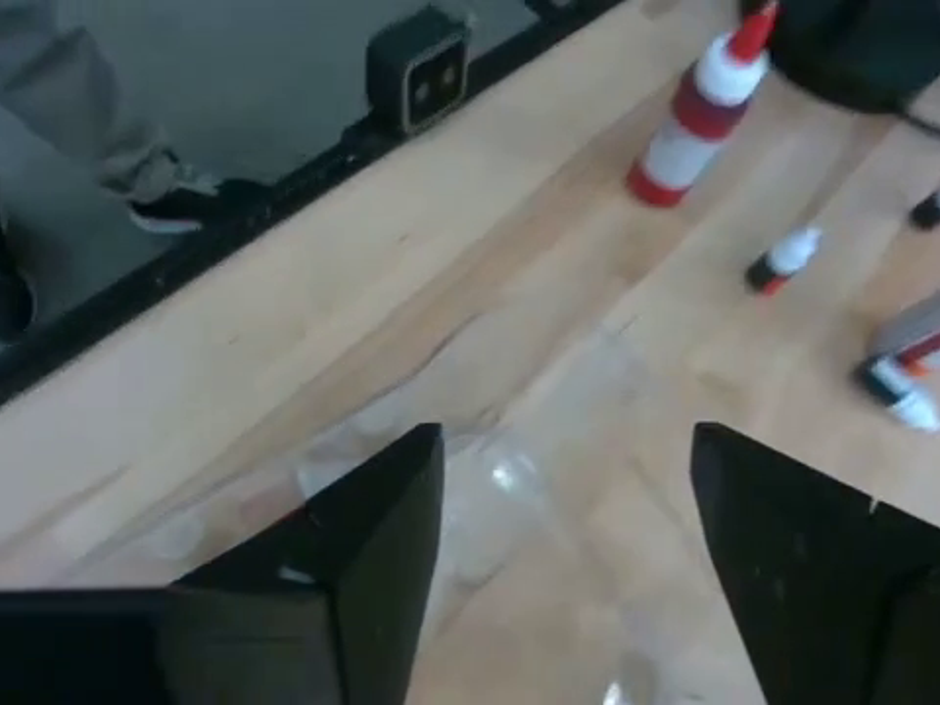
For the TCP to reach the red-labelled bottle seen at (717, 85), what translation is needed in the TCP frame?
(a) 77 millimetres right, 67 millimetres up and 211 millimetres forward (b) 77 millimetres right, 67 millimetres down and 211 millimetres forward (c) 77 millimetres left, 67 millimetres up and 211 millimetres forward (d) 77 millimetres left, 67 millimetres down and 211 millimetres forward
a

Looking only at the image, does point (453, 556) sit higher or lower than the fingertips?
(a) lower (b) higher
a

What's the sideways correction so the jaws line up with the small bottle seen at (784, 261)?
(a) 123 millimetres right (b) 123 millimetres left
a

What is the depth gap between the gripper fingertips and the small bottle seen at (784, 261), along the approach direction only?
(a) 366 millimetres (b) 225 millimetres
b

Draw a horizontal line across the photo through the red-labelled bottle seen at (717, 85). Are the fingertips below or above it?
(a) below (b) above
a

